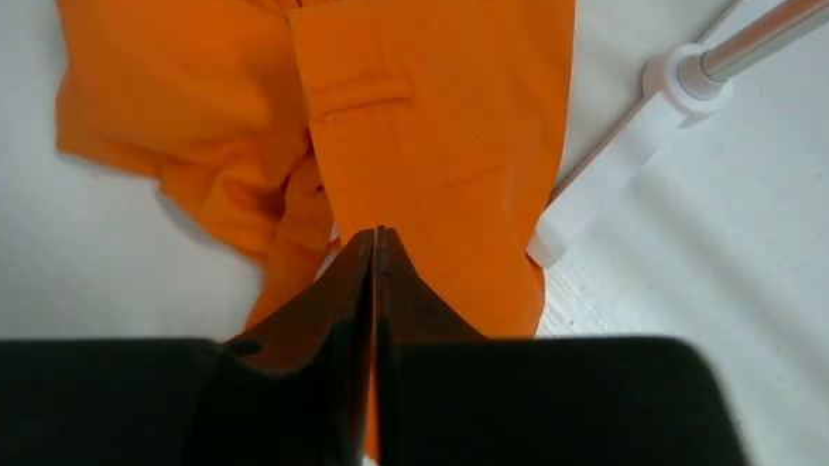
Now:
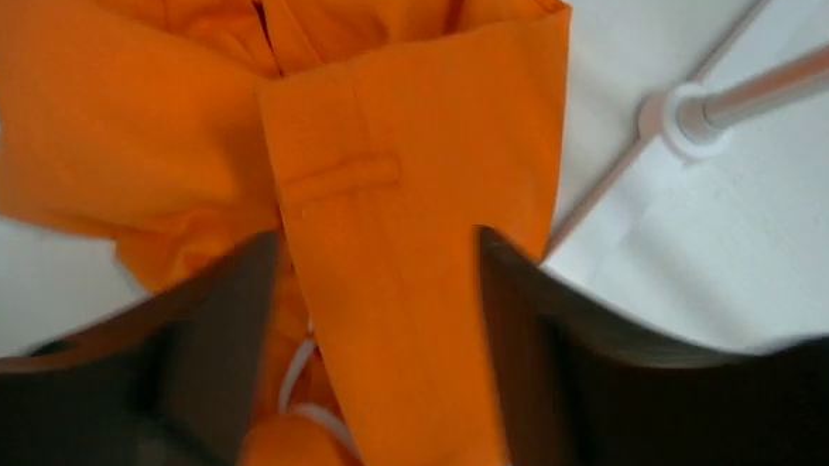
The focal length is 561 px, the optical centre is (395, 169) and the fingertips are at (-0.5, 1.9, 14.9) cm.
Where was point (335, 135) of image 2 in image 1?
[356, 54]
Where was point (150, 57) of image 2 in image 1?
[196, 1]
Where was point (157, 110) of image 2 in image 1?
[202, 47]
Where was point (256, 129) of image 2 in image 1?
[287, 67]
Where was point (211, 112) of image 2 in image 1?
[249, 52]
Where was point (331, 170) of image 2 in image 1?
[352, 83]
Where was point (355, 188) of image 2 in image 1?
[373, 102]
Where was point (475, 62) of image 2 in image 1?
[484, 12]
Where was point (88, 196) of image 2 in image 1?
[139, 121]
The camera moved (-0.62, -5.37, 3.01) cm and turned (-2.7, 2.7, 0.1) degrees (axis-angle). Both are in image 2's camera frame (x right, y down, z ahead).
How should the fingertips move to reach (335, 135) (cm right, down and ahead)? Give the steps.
Match in image 1: (356, 54)
Lens distortion: small
With the camera's turn undone = (356, 54) rotated by (2.7, -2.7, -0.1) degrees = (329, 26)
Disparity in y = 26 - 135 = -109 px
Pixels from centre = 26 - 169 = -143 px
Depth = (focal length * move down - pixels from centre * move ahead) / disparity = (561 * (-5.37) - (-143) * 3.01) / (-109) = (-3012.57 - (-430.43)) / (-109) = -2582.14 / (-109) = 23.7 cm
Right of the camera = (x - centre x) * depth / focal length = (335 - 395) * 23.7 / 561 = -2.5 cm
Down from the camera = (y - centre y) * depth / focal length = (135 - 169) * 23.7 / 561 = -1.4 cm
From the fingertips = (right, down, depth) - fingertips = (-2.5, -1.4, 23.7) - (-0.5, 1.9, 14.9) = (-2.0, -3.3, 8.8) cm
Would closing now pinch that exact spot? no
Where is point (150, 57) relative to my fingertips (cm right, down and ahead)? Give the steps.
Match in image 1: (196, 1)
Lens distortion: small
With the camera's turn undone = (196, 1) rotated by (2.7, -2.7, -0.1) degrees = (162, -31)
Disparity in y = -31 - 57 = -88 px
Pixels from centre = -31 - 169 = -200 px
Depth = (focal length * move down - pixels from centre * move ahead) / disparity = (561 * (-5.37) - (-200) * 3.01) / (-88) = (-3012.57 - (-602)) / (-88) = -2410.57 / (-88) = 27.4 cm
Right of the camera = (x - centre x) * depth / focal length = (150 - 395) * 27.4 / 561 = -12.0 cm
Down from the camera = (y - centre y) * depth / focal length = (57 - 169) * 27.4 / 561 = -5.5 cm
From the fingertips = (right, down, depth) - fingertips = (-12.0, -5.5, 27.4) - (-0.5, 1.9, 14.9) = (-11.5, -7.4, 12.5) cm
Would closing now pinch that exact spot? no
